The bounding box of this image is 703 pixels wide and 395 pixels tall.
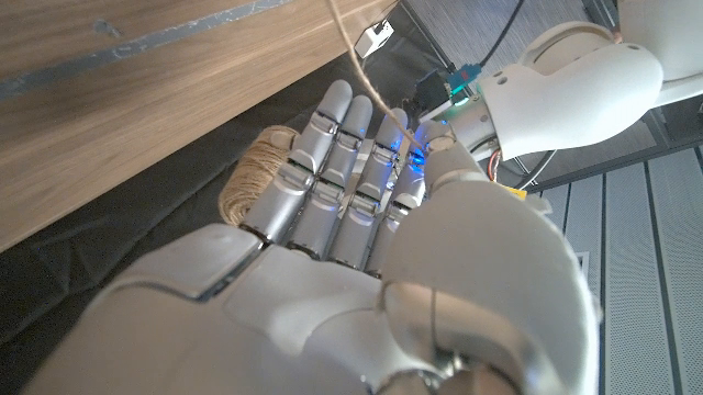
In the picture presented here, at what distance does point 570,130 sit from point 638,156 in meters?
2.263

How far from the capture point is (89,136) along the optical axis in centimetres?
31.1

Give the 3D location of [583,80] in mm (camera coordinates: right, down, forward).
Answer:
(165, -84, 177)

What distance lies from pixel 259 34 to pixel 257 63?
0.066 meters

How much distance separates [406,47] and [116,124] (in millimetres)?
931

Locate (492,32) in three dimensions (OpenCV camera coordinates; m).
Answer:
(0.944, -1.108, 1.684)

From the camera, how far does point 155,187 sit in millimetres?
459

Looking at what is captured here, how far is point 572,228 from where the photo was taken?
1652 millimetres

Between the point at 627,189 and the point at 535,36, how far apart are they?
1.082 metres

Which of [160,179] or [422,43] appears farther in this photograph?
[422,43]

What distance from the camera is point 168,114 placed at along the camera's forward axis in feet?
1.274

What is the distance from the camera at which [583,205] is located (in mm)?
1721

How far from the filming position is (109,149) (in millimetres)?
351

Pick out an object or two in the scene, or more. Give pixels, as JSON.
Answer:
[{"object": "strand", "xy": [367, 85]}]

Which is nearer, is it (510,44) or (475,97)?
(475,97)

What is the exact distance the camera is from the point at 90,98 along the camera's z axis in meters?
0.273

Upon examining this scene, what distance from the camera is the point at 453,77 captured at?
21.5 centimetres

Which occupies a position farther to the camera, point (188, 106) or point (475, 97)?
point (188, 106)
